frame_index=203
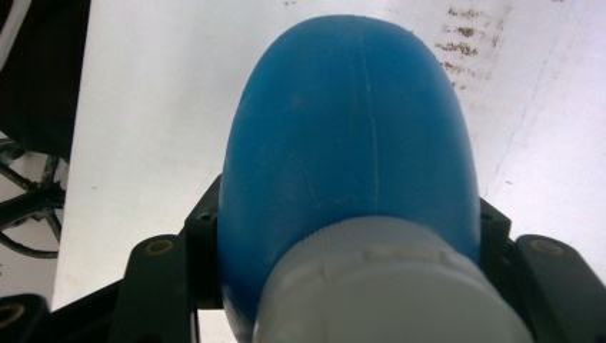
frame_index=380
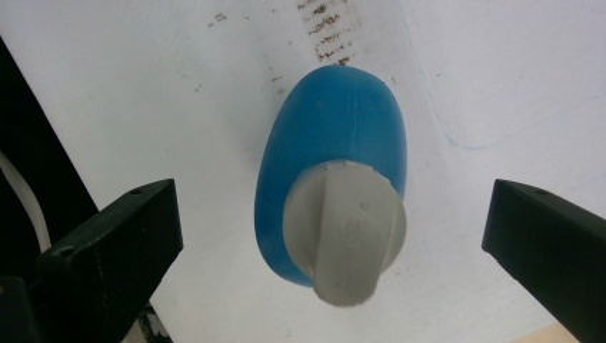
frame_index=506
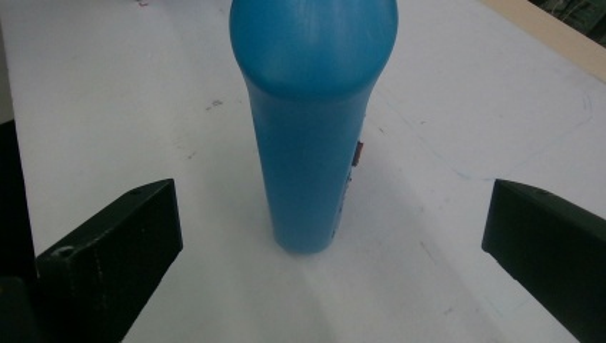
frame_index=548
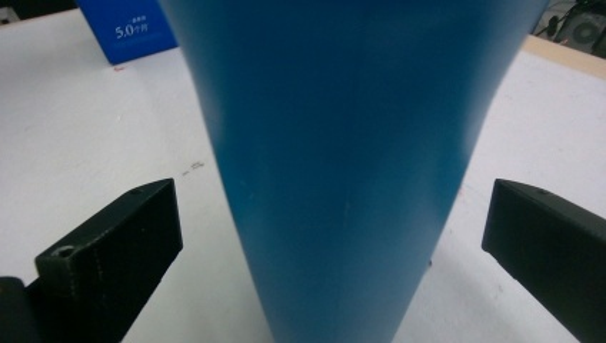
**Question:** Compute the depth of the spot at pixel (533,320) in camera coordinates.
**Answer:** about 144 mm

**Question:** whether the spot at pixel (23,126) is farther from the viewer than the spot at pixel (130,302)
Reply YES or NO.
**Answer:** YES

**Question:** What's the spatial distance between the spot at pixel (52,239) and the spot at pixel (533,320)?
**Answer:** about 262 mm

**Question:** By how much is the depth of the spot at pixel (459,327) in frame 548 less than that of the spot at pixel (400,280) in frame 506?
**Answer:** 63 mm

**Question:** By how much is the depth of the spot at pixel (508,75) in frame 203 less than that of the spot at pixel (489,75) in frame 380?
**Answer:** 54 mm

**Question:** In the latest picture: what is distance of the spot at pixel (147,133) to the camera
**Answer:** about 249 mm

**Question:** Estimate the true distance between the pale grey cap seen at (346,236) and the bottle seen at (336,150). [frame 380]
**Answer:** about 31 mm

